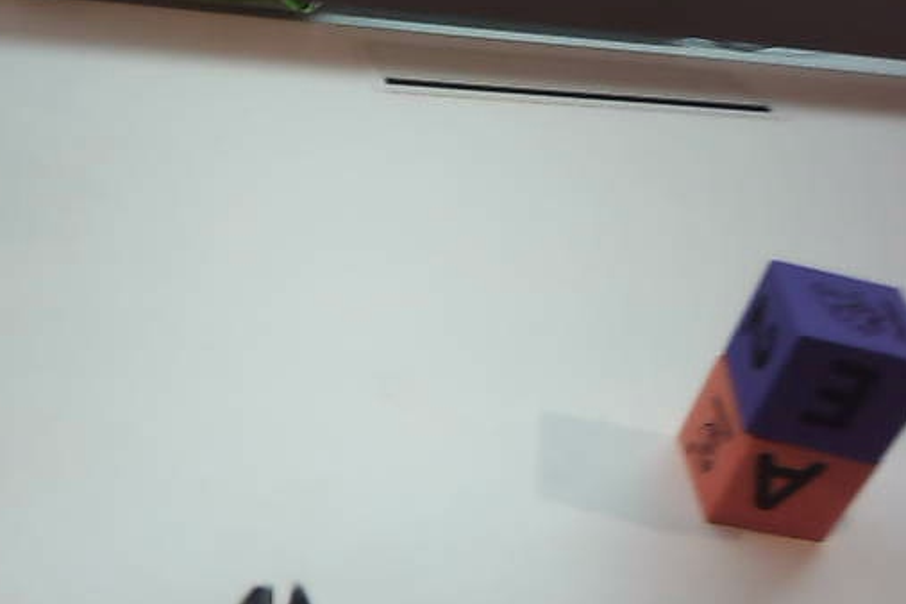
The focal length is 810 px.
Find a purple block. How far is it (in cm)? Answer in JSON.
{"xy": [824, 360], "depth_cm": 28.8}
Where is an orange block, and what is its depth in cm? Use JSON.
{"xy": [763, 467], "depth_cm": 32.1}
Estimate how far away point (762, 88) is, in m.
0.808
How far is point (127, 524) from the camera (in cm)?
29.8
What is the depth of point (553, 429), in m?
0.372
